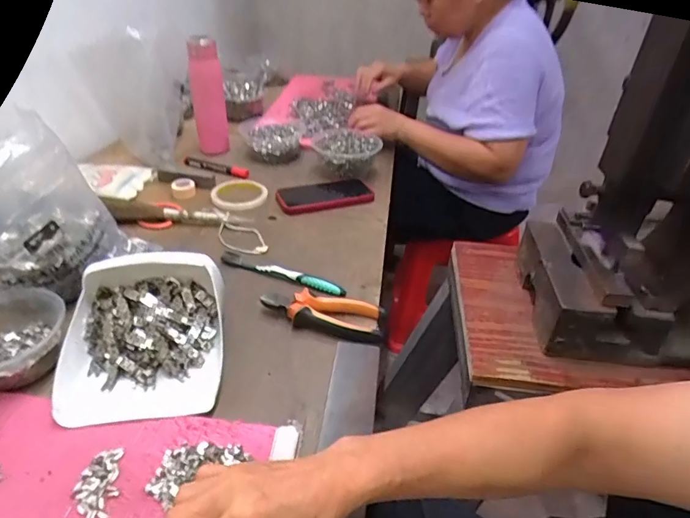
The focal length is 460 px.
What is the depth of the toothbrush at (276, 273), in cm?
62.9
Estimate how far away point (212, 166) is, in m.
0.89
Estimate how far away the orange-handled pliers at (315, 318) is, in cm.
56.0
